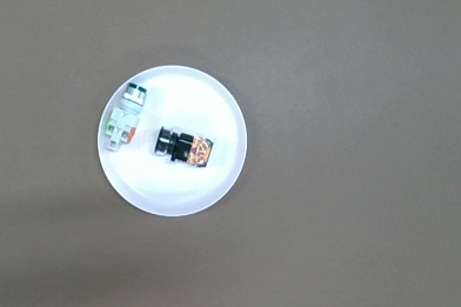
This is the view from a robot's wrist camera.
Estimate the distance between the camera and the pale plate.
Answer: Roughly 22.5 in from the viewpoint.
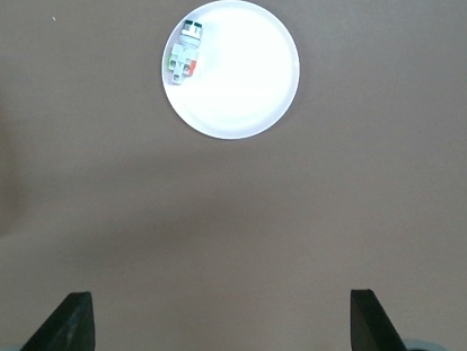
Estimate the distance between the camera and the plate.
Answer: Roughly 23.8 in from the viewpoint.
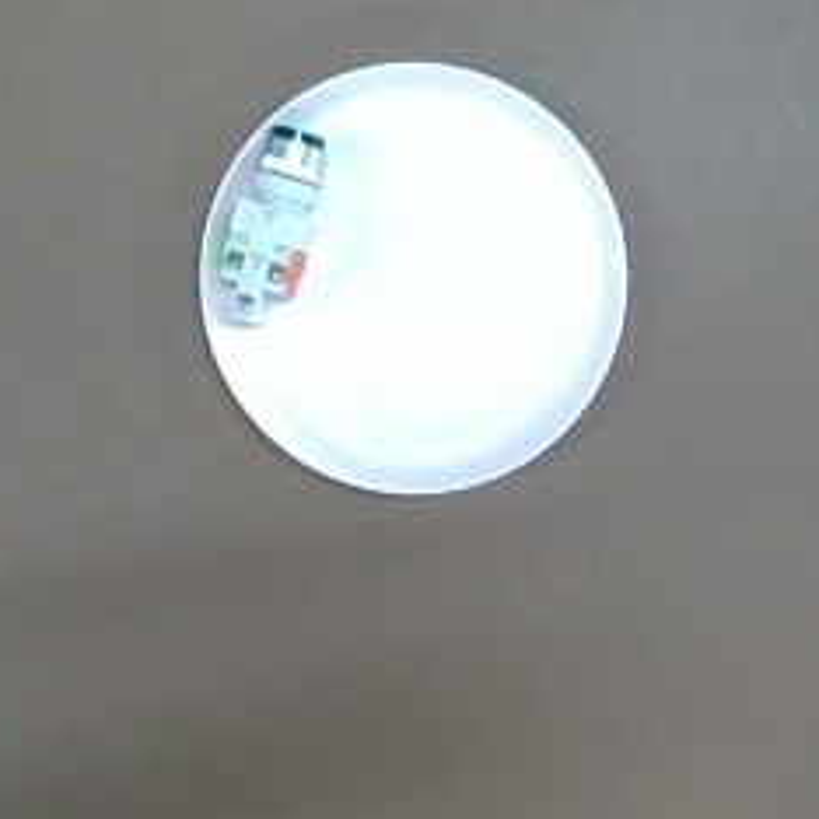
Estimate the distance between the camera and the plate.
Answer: Roughly 23.8 in from the viewpoint.
